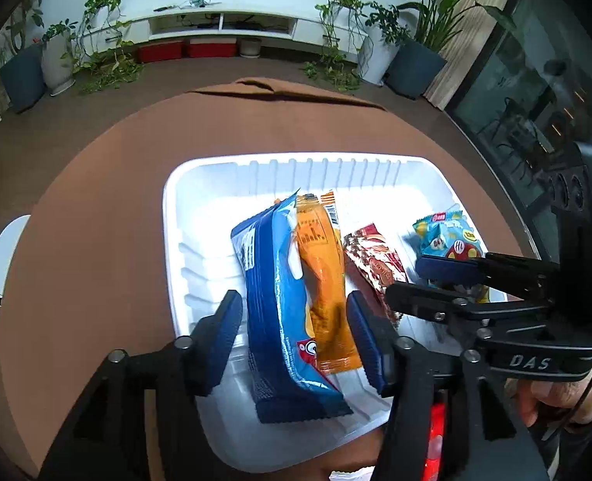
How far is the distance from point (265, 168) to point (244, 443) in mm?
212

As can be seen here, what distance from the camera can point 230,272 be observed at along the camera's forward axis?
0.176 metres

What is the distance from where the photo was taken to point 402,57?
1.565 m

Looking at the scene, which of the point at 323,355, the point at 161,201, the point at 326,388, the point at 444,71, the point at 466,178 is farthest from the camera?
the point at 444,71

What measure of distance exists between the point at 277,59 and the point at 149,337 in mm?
2288

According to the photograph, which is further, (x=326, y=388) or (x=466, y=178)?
(x=466, y=178)

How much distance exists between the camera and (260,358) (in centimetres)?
12.0

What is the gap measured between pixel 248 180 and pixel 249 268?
9.4 centimetres

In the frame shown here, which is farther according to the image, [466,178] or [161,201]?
[466,178]

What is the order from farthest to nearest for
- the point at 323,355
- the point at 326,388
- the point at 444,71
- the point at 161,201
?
1. the point at 444,71
2. the point at 161,201
3. the point at 323,355
4. the point at 326,388

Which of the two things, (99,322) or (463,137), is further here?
(463,137)

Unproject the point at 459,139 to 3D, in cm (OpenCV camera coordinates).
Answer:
(163.5, -100.4, 184.0)

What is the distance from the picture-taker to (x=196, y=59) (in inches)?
57.05

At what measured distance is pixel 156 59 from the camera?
4.361 ft

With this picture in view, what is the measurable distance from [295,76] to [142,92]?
113.9cm

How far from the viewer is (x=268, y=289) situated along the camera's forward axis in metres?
0.125

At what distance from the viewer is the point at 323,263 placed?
0.149 metres

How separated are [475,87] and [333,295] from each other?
2.979 m

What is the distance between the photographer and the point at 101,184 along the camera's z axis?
182mm

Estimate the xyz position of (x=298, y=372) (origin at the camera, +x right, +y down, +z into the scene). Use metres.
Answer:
(0.001, 0.064, 0.105)

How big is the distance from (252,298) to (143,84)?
1841 mm

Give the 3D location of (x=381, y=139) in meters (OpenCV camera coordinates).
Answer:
(0.139, -0.165, 0.350)

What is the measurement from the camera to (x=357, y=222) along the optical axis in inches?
9.04
